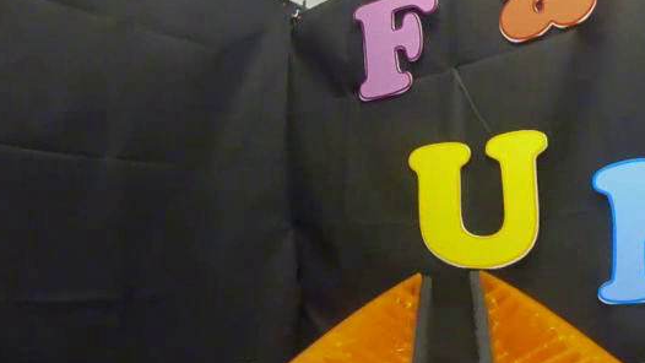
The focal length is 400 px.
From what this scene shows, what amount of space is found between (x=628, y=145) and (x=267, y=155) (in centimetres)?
92.2

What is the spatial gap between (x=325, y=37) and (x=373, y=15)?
0.600 ft

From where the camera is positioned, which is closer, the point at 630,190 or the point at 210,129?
the point at 630,190

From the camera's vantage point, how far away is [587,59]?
0.57 meters

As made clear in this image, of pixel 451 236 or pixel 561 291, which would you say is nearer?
pixel 561 291

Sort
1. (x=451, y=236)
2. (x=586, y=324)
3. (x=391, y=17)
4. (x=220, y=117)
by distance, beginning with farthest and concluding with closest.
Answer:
(x=220, y=117), (x=391, y=17), (x=451, y=236), (x=586, y=324)

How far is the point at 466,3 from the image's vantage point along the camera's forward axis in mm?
792

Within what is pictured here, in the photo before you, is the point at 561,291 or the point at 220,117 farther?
the point at 220,117

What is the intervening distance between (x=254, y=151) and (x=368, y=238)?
16.61 inches

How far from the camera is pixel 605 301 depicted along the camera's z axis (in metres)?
0.56

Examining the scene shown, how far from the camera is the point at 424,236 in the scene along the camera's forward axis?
2.833 feet

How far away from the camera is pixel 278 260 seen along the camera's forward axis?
3.778 feet

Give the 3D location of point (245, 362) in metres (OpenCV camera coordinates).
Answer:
(-0.256, 0.580, 1.018)

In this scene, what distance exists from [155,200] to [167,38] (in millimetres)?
467

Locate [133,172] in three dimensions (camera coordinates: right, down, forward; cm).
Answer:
(-46.5, -0.4, 89.8)

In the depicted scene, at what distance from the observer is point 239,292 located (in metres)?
1.05

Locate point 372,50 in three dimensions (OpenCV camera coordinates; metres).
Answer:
(0.121, -0.395, 1.011)

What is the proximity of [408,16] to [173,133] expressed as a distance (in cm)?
69.3

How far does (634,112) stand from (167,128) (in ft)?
3.35

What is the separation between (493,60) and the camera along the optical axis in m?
0.74

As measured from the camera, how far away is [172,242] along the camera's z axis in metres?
0.95

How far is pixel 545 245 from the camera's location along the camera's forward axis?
25.56 inches

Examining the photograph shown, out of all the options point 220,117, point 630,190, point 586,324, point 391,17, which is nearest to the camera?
point 630,190
